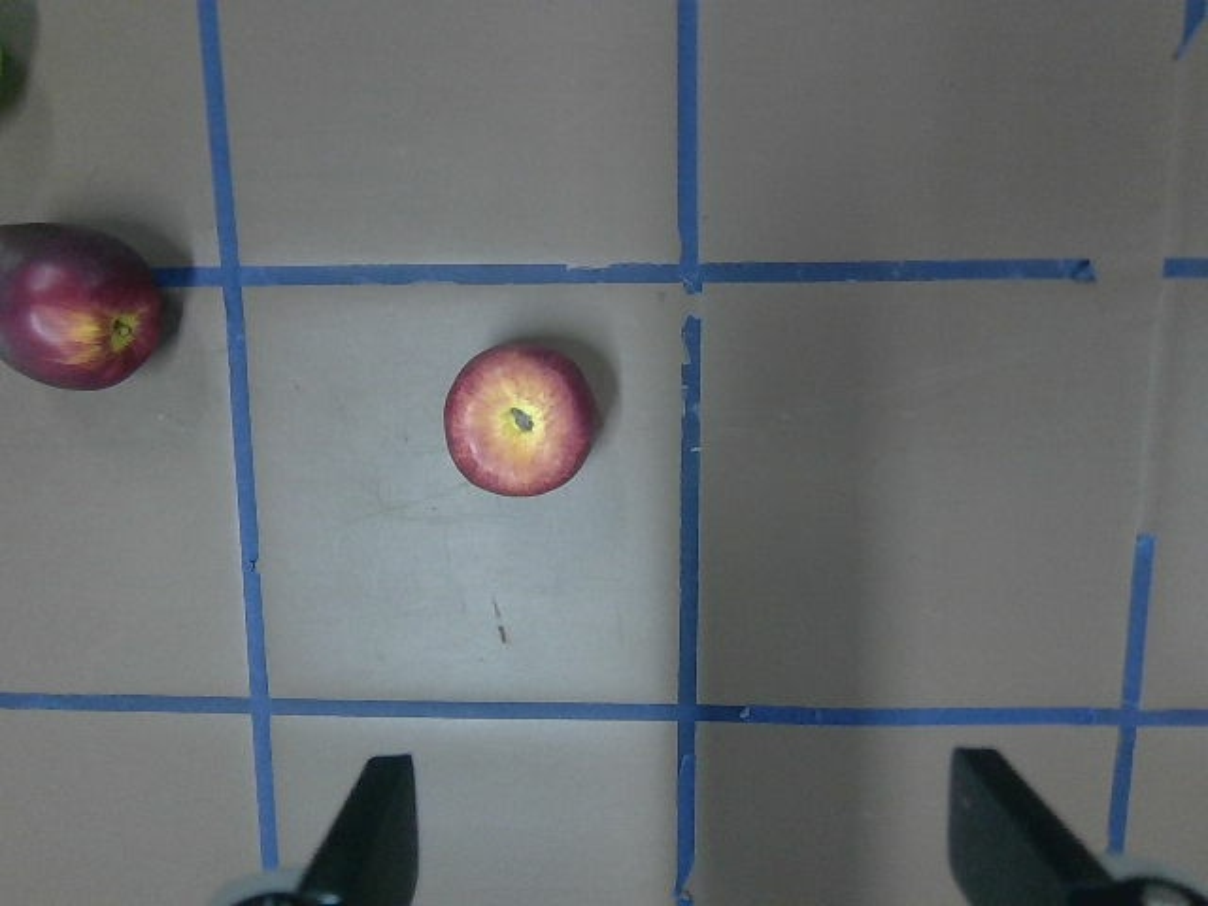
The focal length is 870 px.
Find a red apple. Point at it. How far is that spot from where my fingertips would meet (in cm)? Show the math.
Where the fingertips would meet: at (676, 769), depth ≈ 16.0 cm
Red apple: at (82, 306), depth ≈ 42.2 cm
Ahead = object depth - fingertip depth = 42.2 - 16.0 = 26.2 cm
Right of the fingertips ≈ -26.9 cm
Down from the fingertips ≈ -12.9 cm
Total distance = √(ahead² + right² + down²) = √(26.2² + (-26.9)² + (-12.9)²) = 39.7 cm
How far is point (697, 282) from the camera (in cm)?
46.5
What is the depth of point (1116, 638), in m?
0.480
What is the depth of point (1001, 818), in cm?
12.6
